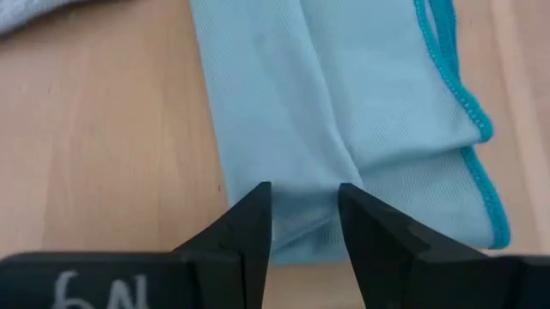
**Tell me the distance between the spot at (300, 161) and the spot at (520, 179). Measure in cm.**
11.0

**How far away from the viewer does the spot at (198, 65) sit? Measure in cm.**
12.9

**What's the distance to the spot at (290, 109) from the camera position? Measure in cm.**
11.8

